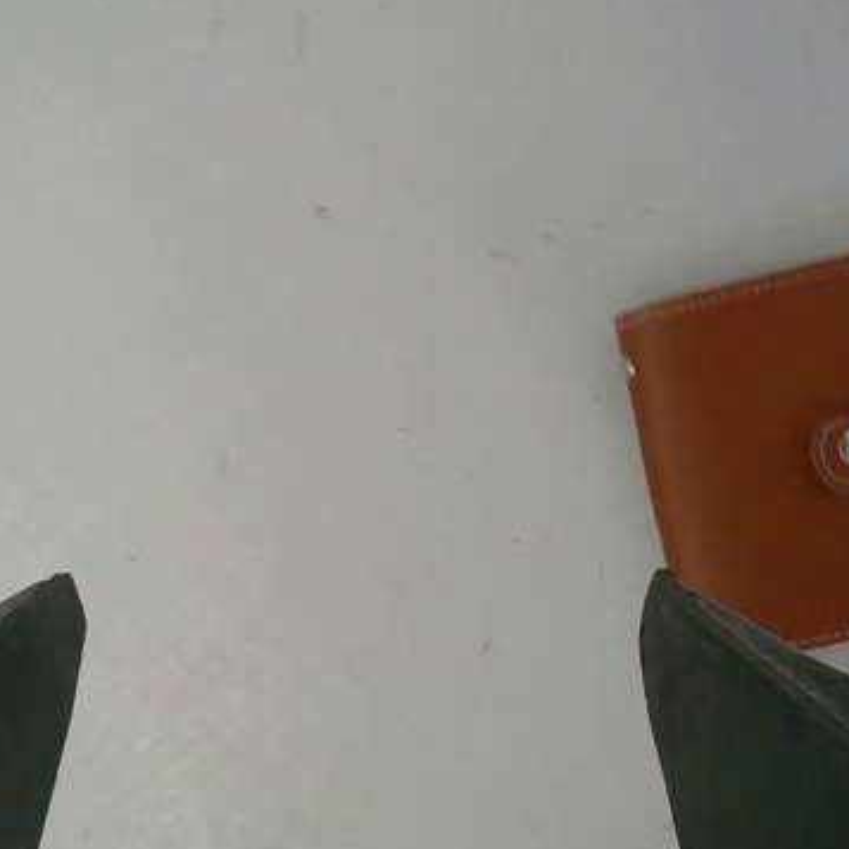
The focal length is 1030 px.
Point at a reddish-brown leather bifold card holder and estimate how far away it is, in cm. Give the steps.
Position in the image: (797, 455)
Endpoints: (753, 281), (842, 639)
Apparent span = sqrt((842 - 753)^2 + (639 - 281)^2) = 369 px
Physical span: about 10.1 cm
Depth = focal length * physical span / apparent span = 1030 * 10.1 / 369 = 28.2 cm
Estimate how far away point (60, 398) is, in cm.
33.4
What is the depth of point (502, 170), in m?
0.32
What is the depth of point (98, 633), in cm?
33.1
